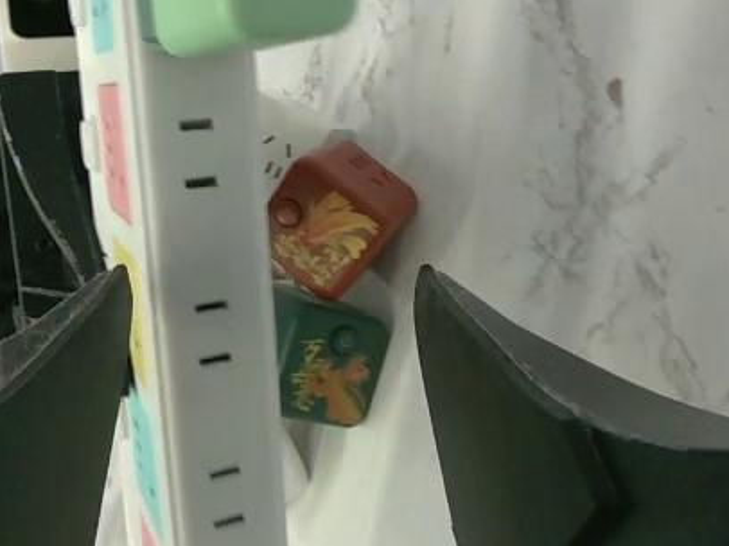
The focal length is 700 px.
Would the horizontal pixel coordinate of the centre be smaller than that of the strip at pixel <187, 277>?
[a] yes
[b] no
=> b
Would the strip at pixel <187, 277> appear on the right or left if this photo were shown unmirrored?
[a] left
[b] right
=> a
